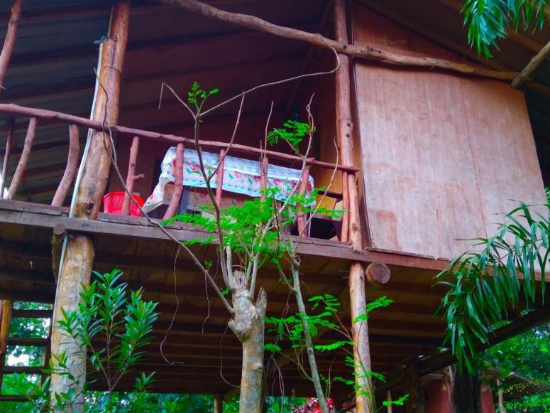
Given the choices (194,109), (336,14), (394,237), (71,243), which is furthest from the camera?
(194,109)

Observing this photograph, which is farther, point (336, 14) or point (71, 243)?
point (336, 14)

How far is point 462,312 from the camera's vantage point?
4.53 metres

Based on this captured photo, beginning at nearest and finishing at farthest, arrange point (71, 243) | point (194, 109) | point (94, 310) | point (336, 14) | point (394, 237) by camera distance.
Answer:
1. point (94, 310)
2. point (71, 243)
3. point (394, 237)
4. point (336, 14)
5. point (194, 109)

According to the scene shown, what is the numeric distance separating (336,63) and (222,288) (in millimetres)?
2987

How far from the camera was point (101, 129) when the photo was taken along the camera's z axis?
474 cm

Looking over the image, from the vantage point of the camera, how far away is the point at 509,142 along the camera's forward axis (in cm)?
628

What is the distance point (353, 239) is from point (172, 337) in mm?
2592

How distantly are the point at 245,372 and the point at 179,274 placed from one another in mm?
2270

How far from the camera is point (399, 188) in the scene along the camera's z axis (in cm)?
567

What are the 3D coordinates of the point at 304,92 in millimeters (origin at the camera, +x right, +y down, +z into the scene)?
(402, -1560, 8413)

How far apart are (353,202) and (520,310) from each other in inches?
88.1

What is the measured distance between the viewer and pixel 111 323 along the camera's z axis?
3.35m

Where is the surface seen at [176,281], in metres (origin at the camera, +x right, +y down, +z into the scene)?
(-0.80, 0.60, 5.18)

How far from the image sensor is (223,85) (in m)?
7.85

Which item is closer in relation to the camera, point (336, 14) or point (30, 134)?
point (30, 134)

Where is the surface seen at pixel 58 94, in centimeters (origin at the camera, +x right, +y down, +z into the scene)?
(-233, -121, 687)

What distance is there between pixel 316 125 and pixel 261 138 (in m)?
0.77

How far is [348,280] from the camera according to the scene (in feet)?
17.1

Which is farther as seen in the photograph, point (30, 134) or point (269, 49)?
point (269, 49)

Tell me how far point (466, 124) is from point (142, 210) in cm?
390

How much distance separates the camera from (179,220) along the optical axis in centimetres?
447

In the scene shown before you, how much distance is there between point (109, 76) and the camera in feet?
16.7
